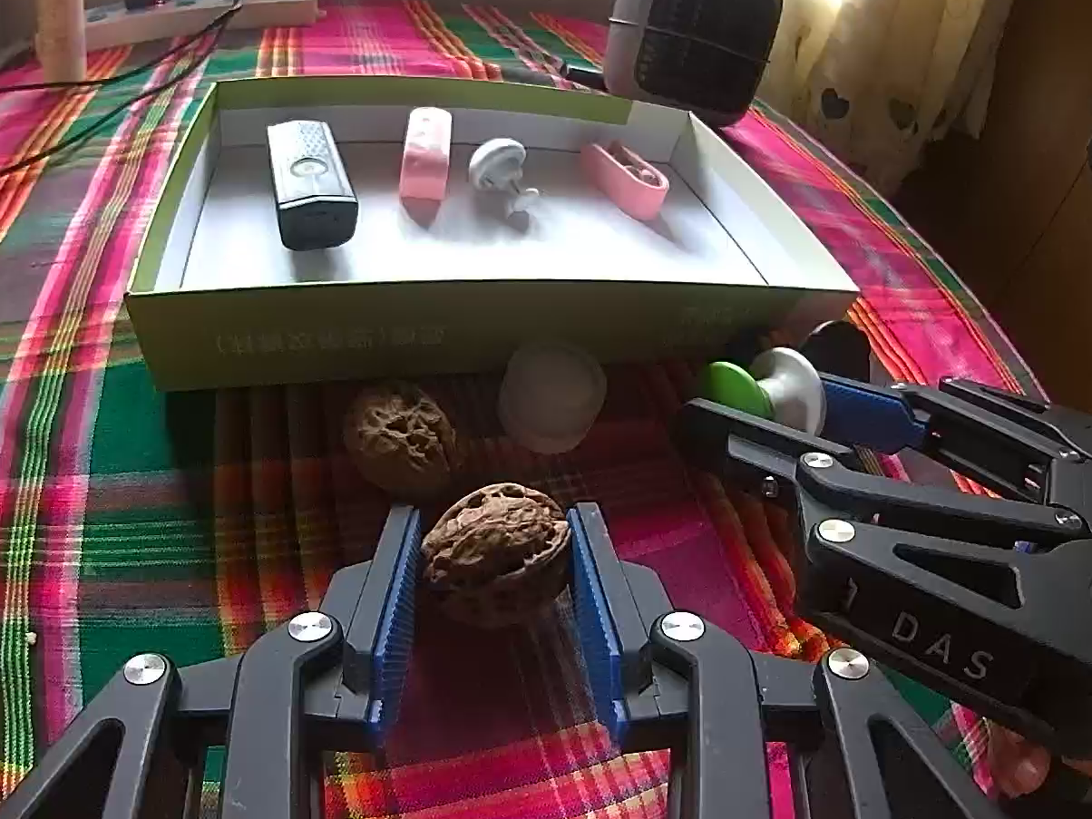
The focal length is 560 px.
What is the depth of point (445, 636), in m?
0.11
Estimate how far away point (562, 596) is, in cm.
12.4
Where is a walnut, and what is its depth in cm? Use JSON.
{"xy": [400, 439], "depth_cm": 11.7}
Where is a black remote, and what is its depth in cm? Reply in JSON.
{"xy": [309, 177], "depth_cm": 17.3}
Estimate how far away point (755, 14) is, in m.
0.29
